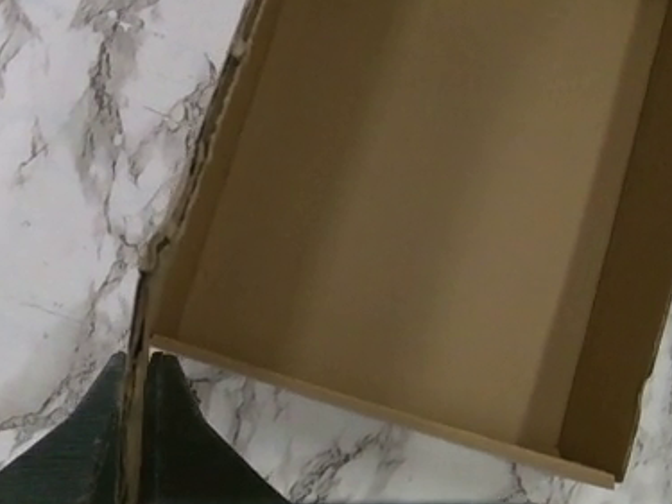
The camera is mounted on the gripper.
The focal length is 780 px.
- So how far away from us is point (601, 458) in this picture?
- approx. 32.3 cm
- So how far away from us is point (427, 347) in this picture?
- approx. 36.3 cm
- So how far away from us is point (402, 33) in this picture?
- approx. 39.0 cm
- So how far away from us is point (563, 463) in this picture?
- approx. 30.6 cm
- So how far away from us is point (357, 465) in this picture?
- approx. 35.4 cm
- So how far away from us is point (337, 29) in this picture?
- approx. 38.7 cm
